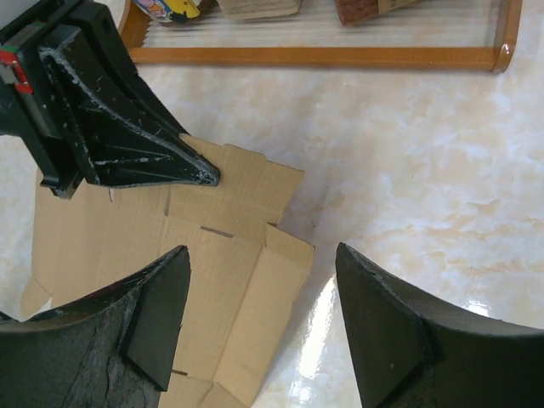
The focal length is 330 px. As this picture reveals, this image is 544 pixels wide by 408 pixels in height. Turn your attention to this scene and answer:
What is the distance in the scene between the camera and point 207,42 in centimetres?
46.2

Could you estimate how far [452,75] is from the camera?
348mm

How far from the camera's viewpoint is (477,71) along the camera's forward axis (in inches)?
13.42

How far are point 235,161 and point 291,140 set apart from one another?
0.18m

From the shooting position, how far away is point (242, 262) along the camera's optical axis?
0.972ft

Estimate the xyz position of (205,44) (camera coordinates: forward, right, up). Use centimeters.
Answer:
(46.3, -9.3, 22.7)

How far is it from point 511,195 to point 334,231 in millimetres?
168

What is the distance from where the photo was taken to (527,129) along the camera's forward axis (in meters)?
0.32

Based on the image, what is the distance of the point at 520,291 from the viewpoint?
0.29m

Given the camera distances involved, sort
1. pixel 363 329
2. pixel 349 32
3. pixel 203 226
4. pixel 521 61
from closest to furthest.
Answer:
pixel 363 329 → pixel 203 226 → pixel 521 61 → pixel 349 32

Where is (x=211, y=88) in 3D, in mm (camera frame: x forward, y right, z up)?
(448, -82, 159)

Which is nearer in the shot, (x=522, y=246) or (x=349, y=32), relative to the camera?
(x=522, y=246)

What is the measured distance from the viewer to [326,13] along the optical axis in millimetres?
410

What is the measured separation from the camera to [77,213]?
322 millimetres

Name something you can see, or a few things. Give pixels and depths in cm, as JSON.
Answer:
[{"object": "sheet", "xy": [213, 256], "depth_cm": 29.1}]

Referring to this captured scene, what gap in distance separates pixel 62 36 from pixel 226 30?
0.35 meters

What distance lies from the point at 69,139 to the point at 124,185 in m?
0.05

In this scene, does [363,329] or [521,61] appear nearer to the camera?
[363,329]
